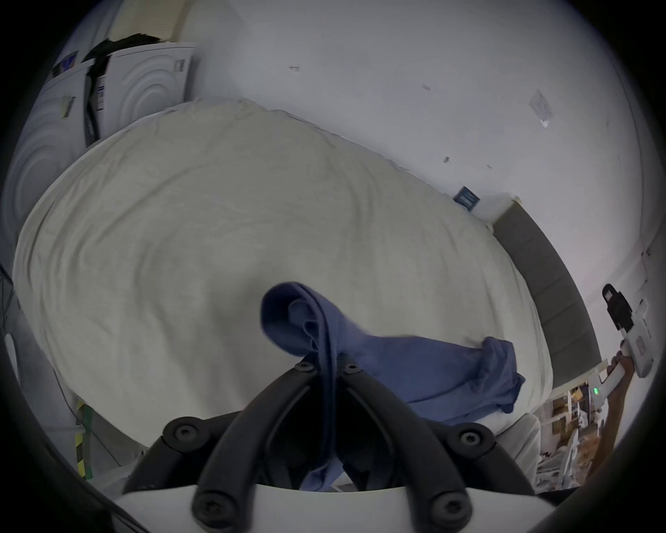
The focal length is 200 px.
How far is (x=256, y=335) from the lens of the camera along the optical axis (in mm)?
210

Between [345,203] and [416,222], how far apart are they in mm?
243

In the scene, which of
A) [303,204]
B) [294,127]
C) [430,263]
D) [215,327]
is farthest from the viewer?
[294,127]

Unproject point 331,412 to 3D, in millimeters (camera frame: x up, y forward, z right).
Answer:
(-70, 79, -1)

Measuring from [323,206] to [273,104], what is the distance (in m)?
0.912

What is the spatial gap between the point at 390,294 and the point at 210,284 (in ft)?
0.923

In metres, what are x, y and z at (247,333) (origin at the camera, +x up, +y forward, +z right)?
(-0.077, 0.207, -0.100)

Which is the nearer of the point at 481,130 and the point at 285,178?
the point at 285,178

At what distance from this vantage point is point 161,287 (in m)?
0.184

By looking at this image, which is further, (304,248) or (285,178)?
(285,178)

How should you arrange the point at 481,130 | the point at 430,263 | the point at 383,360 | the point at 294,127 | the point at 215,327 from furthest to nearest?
1. the point at 481,130
2. the point at 294,127
3. the point at 430,263
4. the point at 383,360
5. the point at 215,327

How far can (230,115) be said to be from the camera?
54.4cm

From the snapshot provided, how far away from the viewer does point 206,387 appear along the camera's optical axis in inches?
6.01

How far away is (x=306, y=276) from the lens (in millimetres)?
286

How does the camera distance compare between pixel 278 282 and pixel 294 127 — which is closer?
pixel 278 282

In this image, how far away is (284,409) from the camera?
2.29 inches

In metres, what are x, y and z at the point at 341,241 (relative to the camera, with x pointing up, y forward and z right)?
(0.047, 0.356, 0.015)

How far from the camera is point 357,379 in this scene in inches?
3.09

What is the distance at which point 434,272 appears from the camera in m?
0.437

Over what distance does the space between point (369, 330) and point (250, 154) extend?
0.474 meters

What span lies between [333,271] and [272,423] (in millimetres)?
266

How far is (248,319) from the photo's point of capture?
0.218 meters

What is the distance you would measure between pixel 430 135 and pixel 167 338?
1.274m
